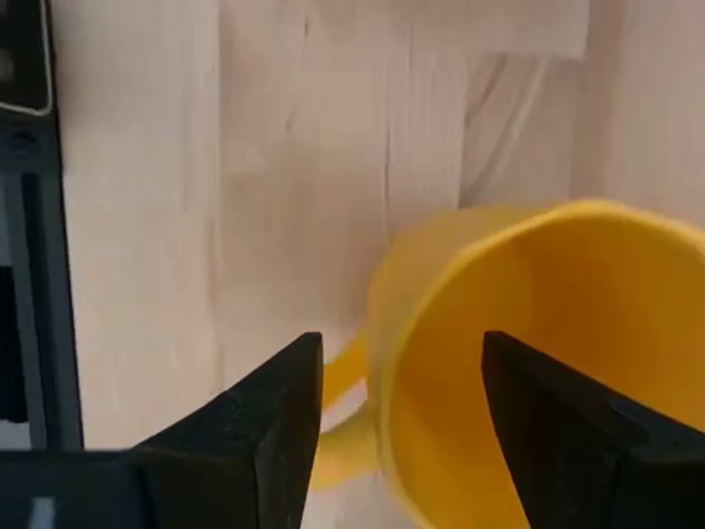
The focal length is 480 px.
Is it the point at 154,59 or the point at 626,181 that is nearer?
the point at 154,59

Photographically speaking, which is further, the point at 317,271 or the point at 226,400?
the point at 317,271

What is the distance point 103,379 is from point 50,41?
0.12 metres

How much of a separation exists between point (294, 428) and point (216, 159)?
0.13 metres

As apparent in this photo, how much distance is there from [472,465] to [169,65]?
0.546ft

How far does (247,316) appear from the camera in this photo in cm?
19.0

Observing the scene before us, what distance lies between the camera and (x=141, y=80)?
171 mm

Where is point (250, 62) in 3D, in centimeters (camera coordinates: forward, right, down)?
(17.3, -3.7, -7.2)

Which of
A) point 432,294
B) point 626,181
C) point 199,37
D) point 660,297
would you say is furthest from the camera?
point 626,181

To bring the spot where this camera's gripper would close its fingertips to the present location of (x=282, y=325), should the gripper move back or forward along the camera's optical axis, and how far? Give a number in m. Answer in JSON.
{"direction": "forward", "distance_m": 0.083}

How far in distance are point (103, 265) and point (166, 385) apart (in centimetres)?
5.3

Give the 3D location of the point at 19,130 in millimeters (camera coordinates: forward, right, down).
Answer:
(165, -113, -46)

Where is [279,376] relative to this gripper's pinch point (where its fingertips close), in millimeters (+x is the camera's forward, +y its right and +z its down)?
(-28, -25, -1)

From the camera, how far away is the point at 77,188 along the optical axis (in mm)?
176

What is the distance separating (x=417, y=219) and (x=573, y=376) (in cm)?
11.6

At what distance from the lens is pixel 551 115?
187mm

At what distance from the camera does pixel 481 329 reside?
0.629 feet

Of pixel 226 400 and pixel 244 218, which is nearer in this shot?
pixel 226 400

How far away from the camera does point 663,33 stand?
0.18m

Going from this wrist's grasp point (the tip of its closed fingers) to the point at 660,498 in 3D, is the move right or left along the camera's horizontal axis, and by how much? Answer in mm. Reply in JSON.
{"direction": "right", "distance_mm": 22}

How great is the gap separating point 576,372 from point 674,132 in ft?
0.53

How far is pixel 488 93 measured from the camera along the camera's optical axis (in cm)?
18.3

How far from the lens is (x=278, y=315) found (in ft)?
0.63

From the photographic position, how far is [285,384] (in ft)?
0.25

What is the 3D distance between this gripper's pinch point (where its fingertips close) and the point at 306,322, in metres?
0.09

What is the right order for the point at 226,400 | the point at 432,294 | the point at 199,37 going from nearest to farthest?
1. the point at 226,400
2. the point at 432,294
3. the point at 199,37

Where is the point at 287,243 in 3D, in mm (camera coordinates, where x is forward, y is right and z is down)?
(186, -25, -8)
